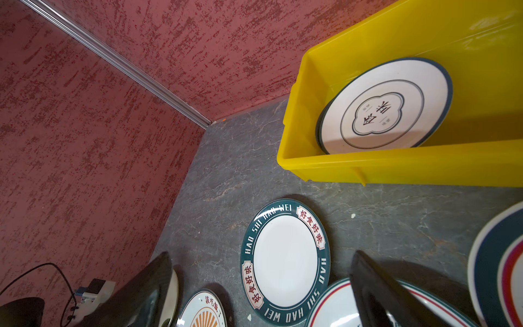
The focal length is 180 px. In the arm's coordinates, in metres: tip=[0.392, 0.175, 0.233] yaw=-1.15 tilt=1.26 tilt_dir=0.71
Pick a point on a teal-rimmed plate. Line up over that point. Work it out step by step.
Teal-rimmed plate: at (286, 254)
Spot straight below the gripper: (378, 298)
Offset right in the image: about -0.122 m
Offset up in the image: about 0.063 m
Image right, in the arm's axes = (cos(yaw), sin(yaw)) = (cos(-1.15), sin(-1.15)) = (0.408, -0.913)
Image up, in the arm's axes = (-sin(yaw), cos(yaw)) = (0.913, 0.408)
Move = offset right * image right + offset up * image up = -0.122 * (0.408, -0.913) + 0.063 * (0.913, 0.408) = (0.008, 0.137) m
Target = tip + move = (0.392, 0.175) + (0.008, 0.137) = (0.400, 0.312) m
Distance to move = sqrt(0.008^2 + 0.137^2) = 0.137 m
Lined up to begin with (within 0.02 m)? 0.137 >= 0.02, so no
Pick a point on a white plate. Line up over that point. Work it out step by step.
White plate: at (389, 109)
Spot straight below the gripper: (378, 298)
Offset right in the image: about 0.106 m
Offset up in the image: about 0.213 m
Image right, in the arm's axes = (cos(yaw), sin(yaw)) = (cos(-1.15), sin(-1.15)) = (0.408, -0.913)
Image up, in the arm's axes = (-sin(yaw), cos(yaw)) = (0.913, 0.408)
Move = offset right * image right + offset up * image up = 0.106 * (0.408, -0.913) + 0.213 * (0.913, 0.408) = (0.238, -0.010) m
Target = tip + move = (0.392, 0.175) + (0.238, -0.010) = (0.630, 0.165) m
Distance to move = sqrt(0.238^2 + (-0.010)^2) = 0.238 m
Lined up to begin with (within 0.02 m)? 0.238 >= 0.02, so no
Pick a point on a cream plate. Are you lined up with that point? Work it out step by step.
Cream plate: at (202, 312)
Spot straight below the gripper: (378, 298)
Offset right in the image: about -0.344 m
Offset up in the image: about -0.007 m
Image right, in the arm's axes = (cos(yaw), sin(yaw)) = (cos(-1.15), sin(-1.15)) = (0.408, -0.913)
Image up, in the arm's axes = (-sin(yaw), cos(yaw)) = (0.913, 0.408)
Move = offset right * image right + offset up * image up = -0.344 * (0.408, -0.913) + (-0.007) * (0.913, 0.408) = (-0.147, 0.311) m
Target = tip + move = (0.392, 0.175) + (-0.147, 0.311) = (0.245, 0.486) m
Distance to move = sqrt((-0.147)^2 + 0.311^2) = 0.344 m
Lined up (within 0.02 m)? 0.344 >= 0.02, so no
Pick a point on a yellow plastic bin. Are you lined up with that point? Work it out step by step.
Yellow plastic bin: at (467, 34)
Spot straight below the gripper: (378, 298)
Offset right in the image: about 0.234 m
Offset up in the image: about 0.282 m
Image right, in the arm's axes = (cos(yaw), sin(yaw)) = (cos(-1.15), sin(-1.15)) = (0.408, -0.913)
Image up, in the arm's axes = (-sin(yaw), cos(yaw)) = (0.913, 0.408)
Move = offset right * image right + offset up * image up = 0.234 * (0.408, -0.913) + 0.282 * (0.913, 0.408) = (0.353, -0.099) m
Target = tip + move = (0.392, 0.175) + (0.353, -0.099) = (0.745, 0.076) m
Distance to move = sqrt(0.353^2 + (-0.099)^2) = 0.367 m
Lined up (within 0.02 m)? 0.367 >= 0.02, so no
